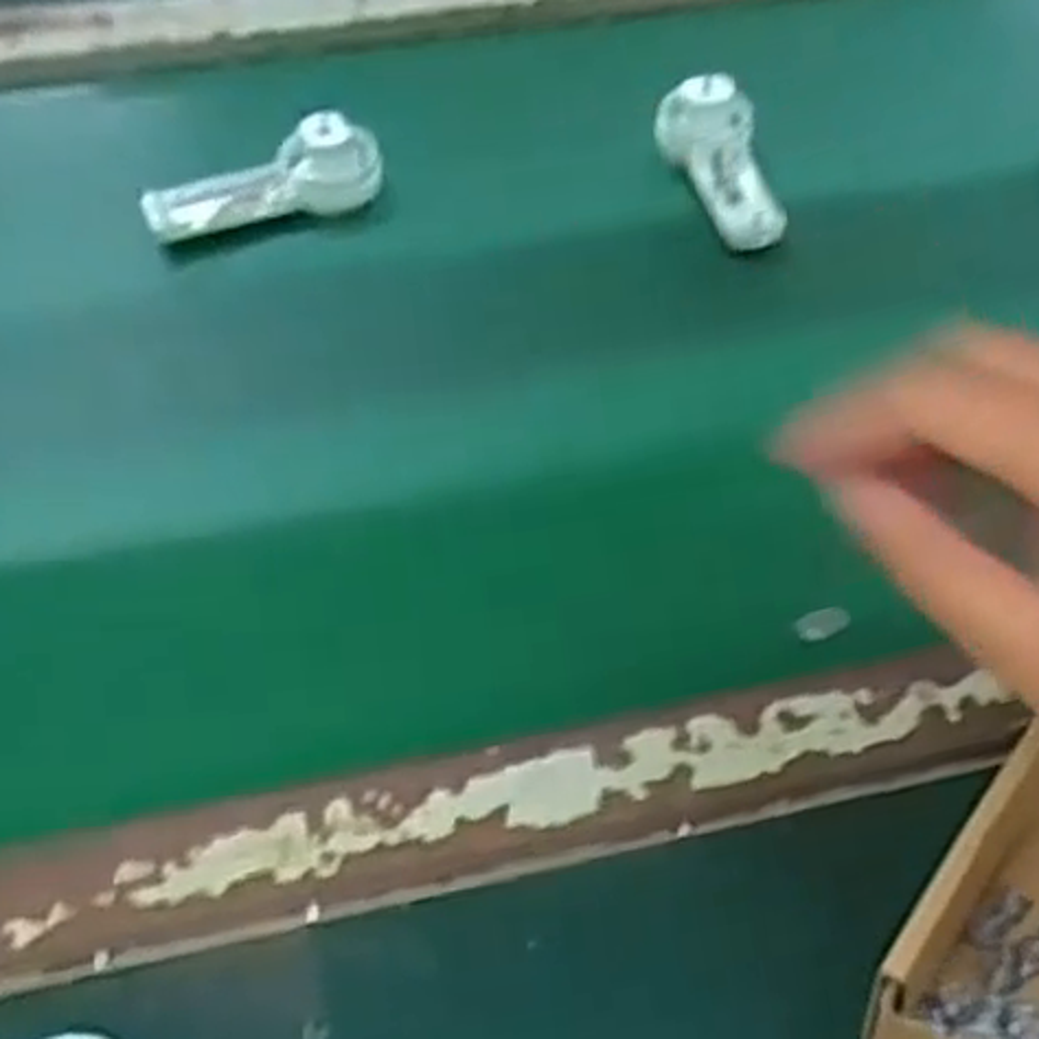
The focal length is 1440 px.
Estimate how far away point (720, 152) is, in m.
0.576
